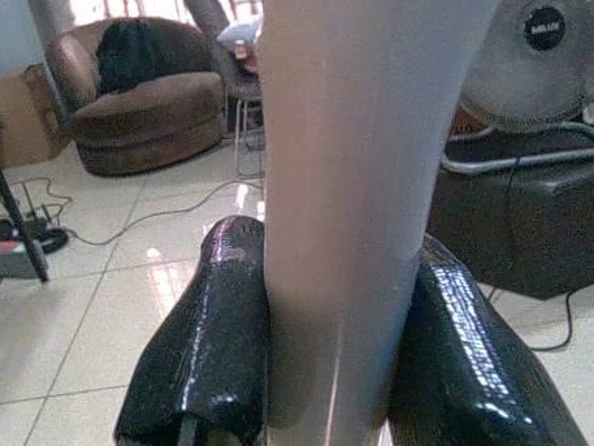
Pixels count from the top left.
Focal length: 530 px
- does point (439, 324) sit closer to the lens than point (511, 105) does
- Yes
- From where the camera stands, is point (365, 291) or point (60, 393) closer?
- Pretty sure it's point (365, 291).
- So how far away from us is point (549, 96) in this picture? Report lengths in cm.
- Roughly 113.1 centimeters from the viewpoint.
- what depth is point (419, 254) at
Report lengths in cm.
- The depth is 6.8 centimeters.
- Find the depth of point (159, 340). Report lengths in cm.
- The depth is 6.9 centimeters.
